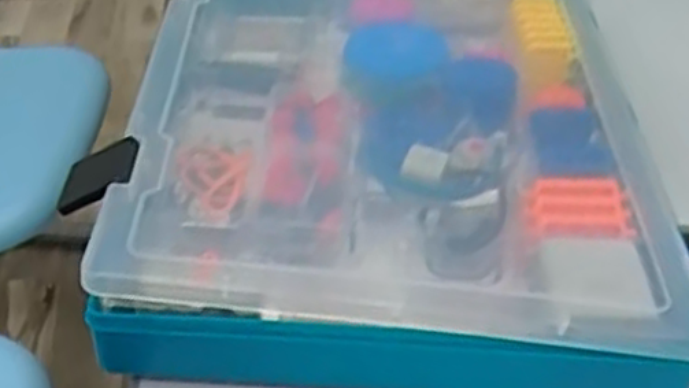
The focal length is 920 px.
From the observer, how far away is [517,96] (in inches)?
20.50

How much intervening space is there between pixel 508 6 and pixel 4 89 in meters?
0.702

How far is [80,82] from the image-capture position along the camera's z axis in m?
1.120

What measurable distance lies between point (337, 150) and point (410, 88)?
7.0 cm

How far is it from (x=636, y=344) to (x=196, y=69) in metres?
0.294

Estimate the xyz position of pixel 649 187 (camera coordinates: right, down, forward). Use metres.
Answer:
(0.141, -0.002, 0.461)

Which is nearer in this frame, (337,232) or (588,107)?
(337,232)

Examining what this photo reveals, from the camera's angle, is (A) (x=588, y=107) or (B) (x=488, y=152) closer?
(B) (x=488, y=152)

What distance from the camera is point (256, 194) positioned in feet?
1.478

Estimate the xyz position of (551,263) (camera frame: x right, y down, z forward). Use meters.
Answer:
(0.088, 0.031, 0.417)

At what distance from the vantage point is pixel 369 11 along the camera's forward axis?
589 millimetres

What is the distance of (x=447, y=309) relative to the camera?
0.388m

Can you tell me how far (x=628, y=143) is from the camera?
1.637 ft

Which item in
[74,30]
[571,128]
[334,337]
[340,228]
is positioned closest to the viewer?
[334,337]

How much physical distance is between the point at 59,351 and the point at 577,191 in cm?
92.5

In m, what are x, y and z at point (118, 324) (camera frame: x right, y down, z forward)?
(-0.097, 0.056, 0.386)

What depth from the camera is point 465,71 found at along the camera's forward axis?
532 mm

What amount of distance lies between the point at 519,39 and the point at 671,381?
23.9cm

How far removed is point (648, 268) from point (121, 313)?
224 millimetres

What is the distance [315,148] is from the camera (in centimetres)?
48.4

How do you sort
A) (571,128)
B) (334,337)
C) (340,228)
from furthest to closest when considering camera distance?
(571,128)
(340,228)
(334,337)

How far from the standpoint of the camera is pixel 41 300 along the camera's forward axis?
4.416 feet
